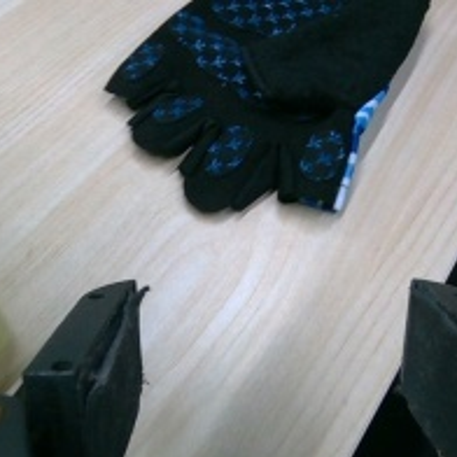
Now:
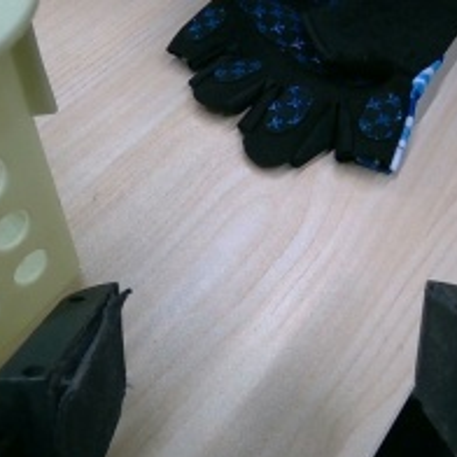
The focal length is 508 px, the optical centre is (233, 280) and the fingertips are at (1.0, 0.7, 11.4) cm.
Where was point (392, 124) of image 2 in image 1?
[334, 163]
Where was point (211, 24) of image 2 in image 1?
[148, 61]
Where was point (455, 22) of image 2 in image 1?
[399, 49]
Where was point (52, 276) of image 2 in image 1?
out of view
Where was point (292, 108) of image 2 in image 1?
[232, 150]
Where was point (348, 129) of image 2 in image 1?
[289, 170]
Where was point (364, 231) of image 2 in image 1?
[309, 277]
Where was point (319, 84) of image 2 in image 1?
[261, 121]
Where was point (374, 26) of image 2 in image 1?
[315, 58]
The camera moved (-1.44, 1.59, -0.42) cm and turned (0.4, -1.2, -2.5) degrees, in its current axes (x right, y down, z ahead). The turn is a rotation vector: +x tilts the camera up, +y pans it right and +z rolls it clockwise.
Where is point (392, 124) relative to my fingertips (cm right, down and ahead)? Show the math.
In image 1: (334, 163)
Lens distortion: small
With the camera's turn undone = (334, 163) rotated by (-0.4, 1.2, 2.5) degrees = (350, 171)
Disparity in y = 171 − 124 = 47 px
Pixels from centre = 171 − 280 = -109 px
Depth = (focal length × move down − pixels from centre × move ahead) / disparity = (508 × 1.59 − (-109) × (-0.42)) / 47 = (807.72 − 45.78) / 47 = 761.94 / 47 = 16.2 cm
Right of the camera = (x − centre x) × depth / focal length = (392 − 233) × 16.2 / 508 = 5.1 cm
Down from the camera = (y − centre y) × depth / focal length = (124 − 280) × 16.2 / 508 = -5.0 cm
Offset = (right, down, depth) − fingertips = (5.1, -5.0, 16.2) − (1.0, 0.7, 11.4) = (4.1, -5.7, 4.8) cm
Between the fingers? no
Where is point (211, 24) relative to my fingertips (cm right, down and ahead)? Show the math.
In image 1: (148, 61)
Lens distortion: small
With the camera's turn undone = (148, 61) rotated by (-0.4, 1.2, 2.5) degrees = (169, 63)
Disparity in x = 169 − 211 = -42 px
Pixels from centre = 169 − 233 = -64 px
Depth = (focal length × move right − pixels from centre × move ahead) / disparity = (508 × (-1.44) − (-64) × (-0.42)) / (-42) = (-731.52 − 26.88) / (-42) = -758.4 / (-42) = 18.1 cm
Right of the camera = (x − centre x) × depth / focal length = (211 − 233) × 18.1 / 508 = -0.8 cm
Down from the camera = (y − centre y) × depth / focal length = (24 − 280) × 18.1 / 508 = -9.1 cm
Offset = (right, down, depth) − fingertips = (-0.8, -9.1, 18.1) − (1.0, 0.7, 11.4) = (-1.8, -9.8, 6.7) cm
Between the fingers? no
